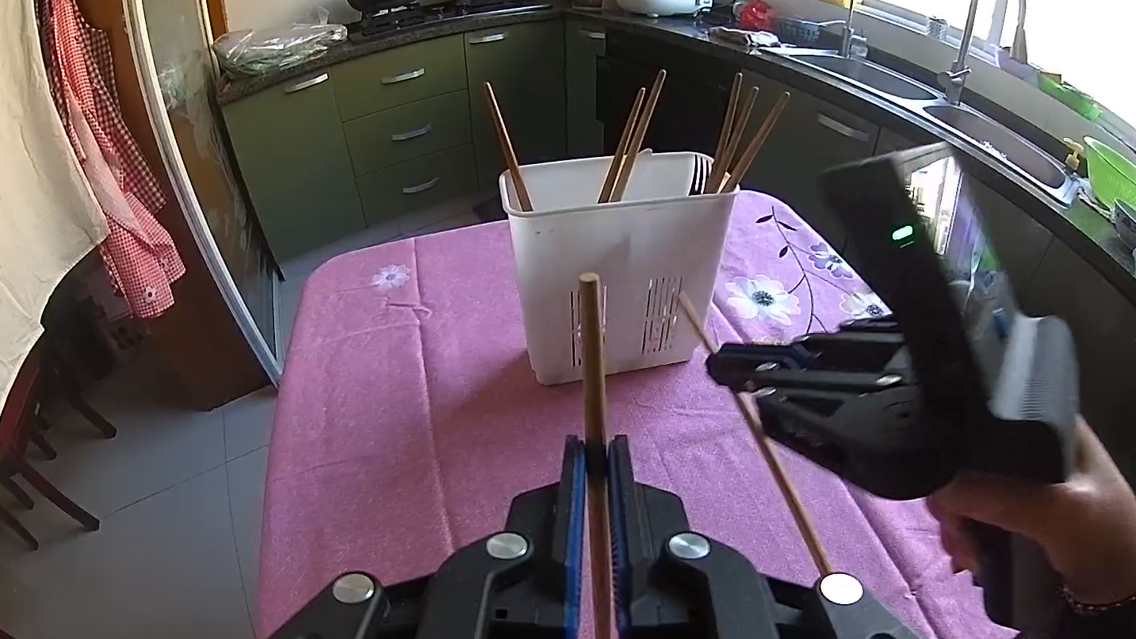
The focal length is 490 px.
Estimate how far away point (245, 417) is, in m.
1.178
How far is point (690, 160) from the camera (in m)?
0.322
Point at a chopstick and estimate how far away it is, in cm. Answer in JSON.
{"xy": [590, 287], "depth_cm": 11.3}
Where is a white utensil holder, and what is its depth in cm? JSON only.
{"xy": [652, 247], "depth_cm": 29.8}
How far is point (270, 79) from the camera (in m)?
1.154
